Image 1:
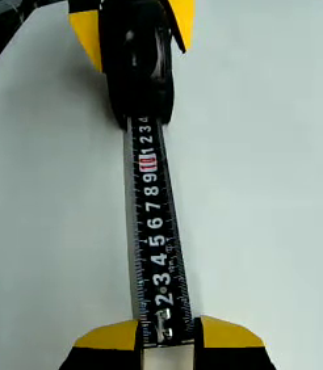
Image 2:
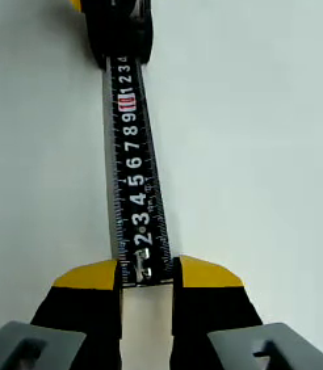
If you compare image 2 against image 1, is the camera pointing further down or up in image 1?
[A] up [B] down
[A] up
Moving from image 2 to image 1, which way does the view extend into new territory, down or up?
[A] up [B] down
[A] up
